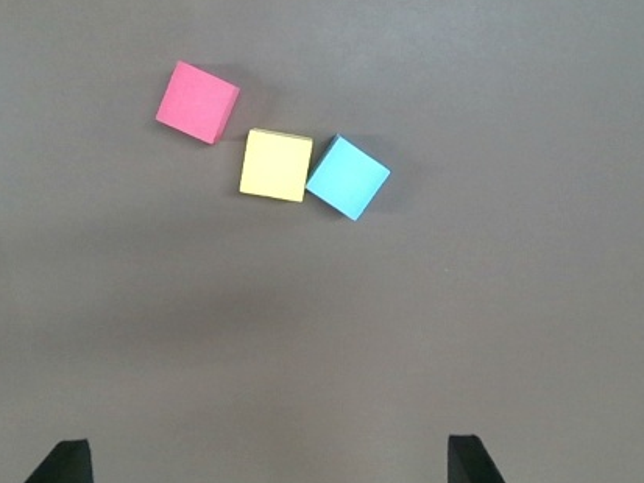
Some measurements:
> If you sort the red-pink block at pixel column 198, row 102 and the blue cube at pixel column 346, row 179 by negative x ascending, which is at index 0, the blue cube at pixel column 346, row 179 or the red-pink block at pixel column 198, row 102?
the blue cube
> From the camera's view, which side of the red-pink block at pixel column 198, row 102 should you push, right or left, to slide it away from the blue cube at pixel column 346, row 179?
right
